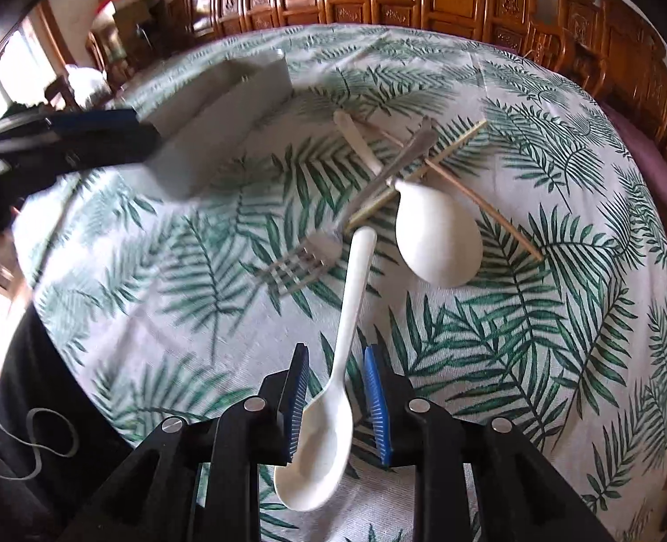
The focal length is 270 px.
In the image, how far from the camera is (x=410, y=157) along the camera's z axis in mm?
187

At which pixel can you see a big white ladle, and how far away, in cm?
(436, 235), 14.3 cm

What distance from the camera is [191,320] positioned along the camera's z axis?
0.507 ft

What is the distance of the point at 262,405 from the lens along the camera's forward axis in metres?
0.072

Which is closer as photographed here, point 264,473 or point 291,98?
point 264,473

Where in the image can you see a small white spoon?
[334, 386]

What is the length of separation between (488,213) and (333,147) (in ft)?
0.438

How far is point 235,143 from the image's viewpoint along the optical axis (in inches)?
9.05

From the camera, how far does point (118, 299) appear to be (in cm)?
17.0

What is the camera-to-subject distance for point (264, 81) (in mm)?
222

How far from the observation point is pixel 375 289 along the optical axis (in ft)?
0.498

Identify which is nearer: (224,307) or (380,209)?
(224,307)

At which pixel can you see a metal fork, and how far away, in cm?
[307,261], 16.4 cm

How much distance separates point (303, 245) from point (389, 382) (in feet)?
0.345

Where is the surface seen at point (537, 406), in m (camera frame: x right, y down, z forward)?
(0.115, 0.074, 0.107)

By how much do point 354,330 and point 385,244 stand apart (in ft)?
0.194

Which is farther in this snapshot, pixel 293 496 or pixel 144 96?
pixel 144 96

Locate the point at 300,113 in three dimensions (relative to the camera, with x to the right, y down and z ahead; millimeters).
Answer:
(-34, -163, 249)

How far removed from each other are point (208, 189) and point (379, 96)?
202 mm

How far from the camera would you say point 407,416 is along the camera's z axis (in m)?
0.072
